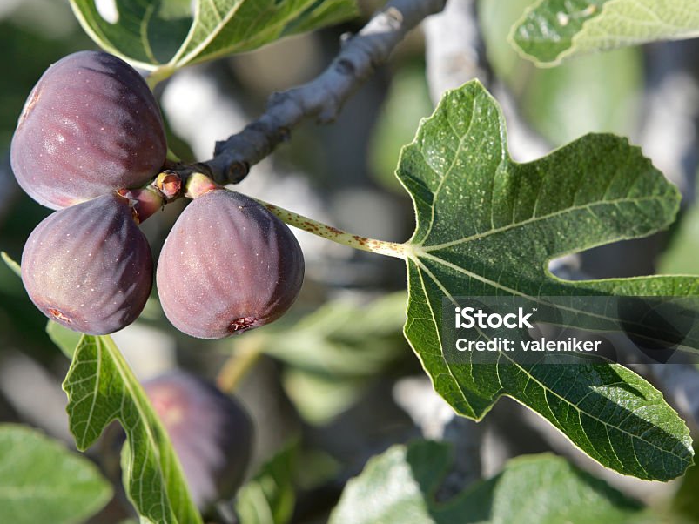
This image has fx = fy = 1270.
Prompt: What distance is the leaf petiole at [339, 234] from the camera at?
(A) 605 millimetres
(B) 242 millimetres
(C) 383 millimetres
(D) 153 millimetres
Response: C

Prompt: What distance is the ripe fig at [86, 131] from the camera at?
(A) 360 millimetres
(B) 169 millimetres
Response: A

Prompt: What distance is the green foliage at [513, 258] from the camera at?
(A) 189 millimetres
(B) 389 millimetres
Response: B

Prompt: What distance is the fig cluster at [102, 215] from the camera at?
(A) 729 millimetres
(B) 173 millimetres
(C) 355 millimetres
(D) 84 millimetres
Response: C

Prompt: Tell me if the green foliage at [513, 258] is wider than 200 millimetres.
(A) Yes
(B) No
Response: B

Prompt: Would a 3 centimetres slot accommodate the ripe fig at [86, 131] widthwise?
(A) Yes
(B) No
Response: B

